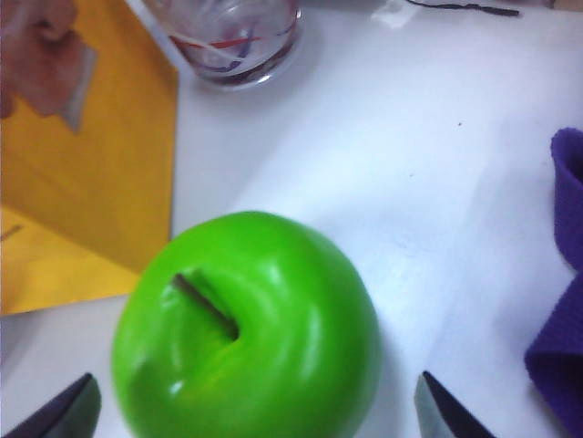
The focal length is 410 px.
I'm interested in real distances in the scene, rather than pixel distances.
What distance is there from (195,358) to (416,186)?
12.2 centimetres

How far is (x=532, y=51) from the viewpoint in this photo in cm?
19.8

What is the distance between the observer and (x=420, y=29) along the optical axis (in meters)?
0.225

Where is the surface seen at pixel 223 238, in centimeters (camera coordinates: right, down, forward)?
(-2.1, 0.6, 12.0)

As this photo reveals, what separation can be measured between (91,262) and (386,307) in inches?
4.86

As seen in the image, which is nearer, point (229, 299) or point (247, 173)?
point (229, 299)

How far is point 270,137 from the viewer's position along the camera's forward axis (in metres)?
0.225

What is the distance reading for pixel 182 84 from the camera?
10.38 inches

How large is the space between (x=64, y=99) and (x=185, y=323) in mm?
111

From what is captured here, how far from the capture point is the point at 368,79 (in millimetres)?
221

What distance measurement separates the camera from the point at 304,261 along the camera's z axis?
111 millimetres

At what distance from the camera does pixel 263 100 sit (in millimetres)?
238

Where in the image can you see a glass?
(232, 37)

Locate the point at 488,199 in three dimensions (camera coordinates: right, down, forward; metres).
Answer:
(0.080, -0.008, 0.174)

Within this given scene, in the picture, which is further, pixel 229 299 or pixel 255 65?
pixel 255 65

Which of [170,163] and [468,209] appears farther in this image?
[170,163]

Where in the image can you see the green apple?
[247,329]

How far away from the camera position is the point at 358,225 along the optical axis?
0.187 meters

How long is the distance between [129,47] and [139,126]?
0.044 meters
